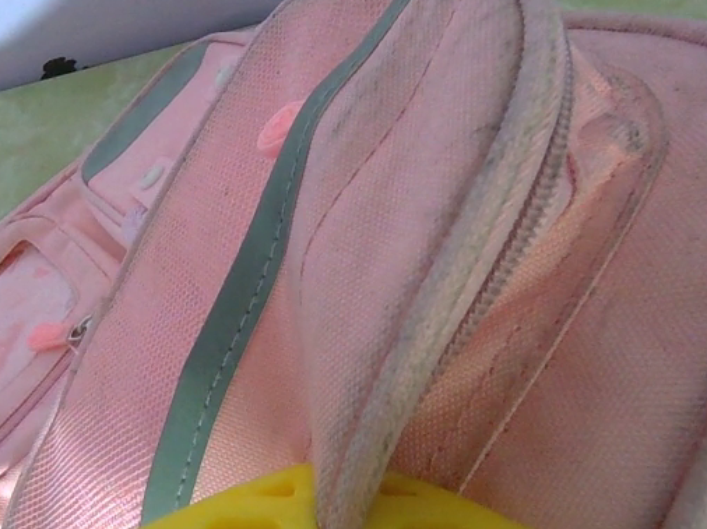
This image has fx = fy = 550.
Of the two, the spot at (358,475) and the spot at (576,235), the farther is the spot at (576,235).
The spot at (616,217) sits 10 cm from the camera.
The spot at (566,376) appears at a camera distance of 9 cm.
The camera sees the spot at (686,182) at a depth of 11 cm.
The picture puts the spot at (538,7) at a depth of 8 cm.
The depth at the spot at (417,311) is 7 cm.
